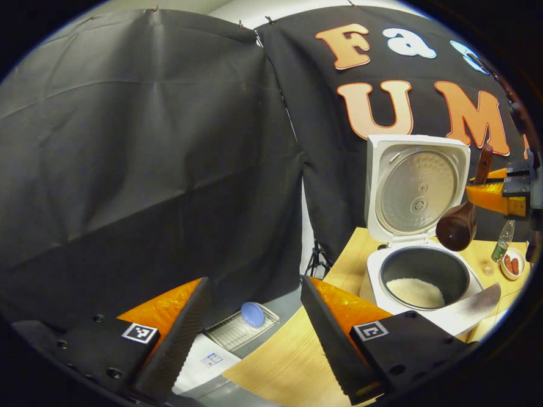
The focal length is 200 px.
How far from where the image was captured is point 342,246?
3.664 ft

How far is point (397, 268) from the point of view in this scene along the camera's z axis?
35.8 cm

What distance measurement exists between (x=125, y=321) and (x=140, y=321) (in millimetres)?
11

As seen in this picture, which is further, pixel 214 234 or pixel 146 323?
pixel 214 234

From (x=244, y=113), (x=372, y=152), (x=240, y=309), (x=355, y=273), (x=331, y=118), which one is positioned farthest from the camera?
(x=240, y=309)

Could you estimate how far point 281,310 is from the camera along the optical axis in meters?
1.137

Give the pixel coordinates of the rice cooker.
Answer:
(426,280)

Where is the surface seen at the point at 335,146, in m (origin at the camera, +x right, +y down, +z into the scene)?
(0.333, -0.330, 0.922)

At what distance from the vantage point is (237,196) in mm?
713

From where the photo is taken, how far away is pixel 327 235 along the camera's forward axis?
1.132 meters

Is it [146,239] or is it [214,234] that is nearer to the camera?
[146,239]

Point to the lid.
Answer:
[416, 185]

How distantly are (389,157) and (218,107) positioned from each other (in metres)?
0.573

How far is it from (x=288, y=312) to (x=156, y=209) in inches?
45.06

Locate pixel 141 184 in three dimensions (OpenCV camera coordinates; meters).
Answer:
(-0.332, -0.056, 0.419)

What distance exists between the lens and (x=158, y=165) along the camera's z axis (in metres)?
0.448

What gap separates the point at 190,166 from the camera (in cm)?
53.1

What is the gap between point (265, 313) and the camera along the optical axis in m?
1.071

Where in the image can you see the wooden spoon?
(457, 227)

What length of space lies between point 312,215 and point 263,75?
3.014ft

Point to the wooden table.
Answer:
[283,365]
